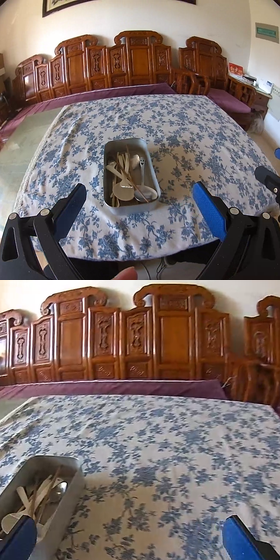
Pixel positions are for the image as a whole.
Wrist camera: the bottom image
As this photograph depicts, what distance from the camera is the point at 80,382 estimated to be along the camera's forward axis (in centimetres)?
150.7

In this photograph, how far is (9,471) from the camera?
47.4 centimetres

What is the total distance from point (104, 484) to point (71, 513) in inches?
3.81

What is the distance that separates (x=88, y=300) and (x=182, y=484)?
1.472m

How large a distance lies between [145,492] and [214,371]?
1.186m

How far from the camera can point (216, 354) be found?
1377 millimetres

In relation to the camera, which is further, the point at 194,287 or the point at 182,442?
the point at 194,287

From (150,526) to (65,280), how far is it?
1.738 metres

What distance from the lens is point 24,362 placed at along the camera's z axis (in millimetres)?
1629

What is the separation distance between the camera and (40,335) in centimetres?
156.5

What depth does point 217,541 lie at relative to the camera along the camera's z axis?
303 mm

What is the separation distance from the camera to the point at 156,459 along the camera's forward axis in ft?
1.652

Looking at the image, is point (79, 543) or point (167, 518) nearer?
point (79, 543)

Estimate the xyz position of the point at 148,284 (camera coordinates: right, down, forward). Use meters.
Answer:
(0.070, -0.930, 1.368)

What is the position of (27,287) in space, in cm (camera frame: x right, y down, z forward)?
(-87.4, -111.7, 147.4)

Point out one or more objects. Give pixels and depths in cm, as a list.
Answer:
- cloth (187,501): 38.5 cm
- tin (56,513): 30.2 cm

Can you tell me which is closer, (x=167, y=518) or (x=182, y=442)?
(x=167, y=518)

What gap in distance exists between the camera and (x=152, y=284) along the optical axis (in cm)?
133.3
